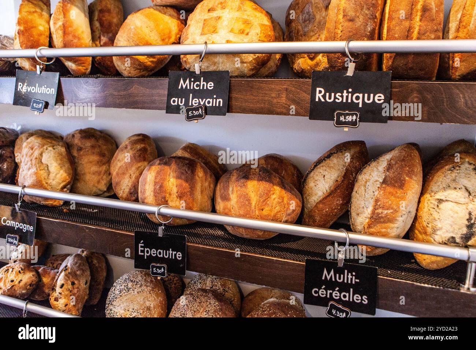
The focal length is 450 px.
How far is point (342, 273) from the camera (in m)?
0.866
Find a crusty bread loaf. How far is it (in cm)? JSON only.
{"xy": [387, 196], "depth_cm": 86.5}
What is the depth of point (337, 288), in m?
0.872
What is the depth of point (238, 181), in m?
0.996
